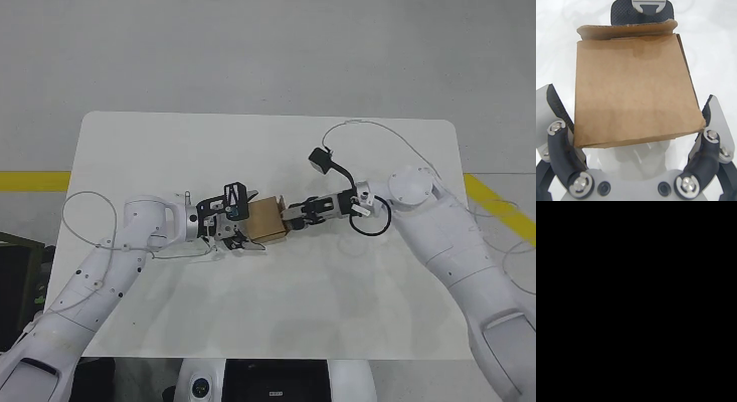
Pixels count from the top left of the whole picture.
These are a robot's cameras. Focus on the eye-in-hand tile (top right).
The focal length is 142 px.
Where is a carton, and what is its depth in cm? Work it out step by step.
Location: (632, 87)
Edge pixels: (575, 88), (691, 79)
Apparent size = sqrt((691 - 575)**2 + (88 - 79)**2) = 116 px
Actual size ~ 7.9 cm
Depth = focal length * actual size / apparent size = 142 * 7.9 / 116 = 9.7 cm
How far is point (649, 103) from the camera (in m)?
0.09
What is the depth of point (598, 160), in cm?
14.9
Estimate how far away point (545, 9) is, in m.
0.24
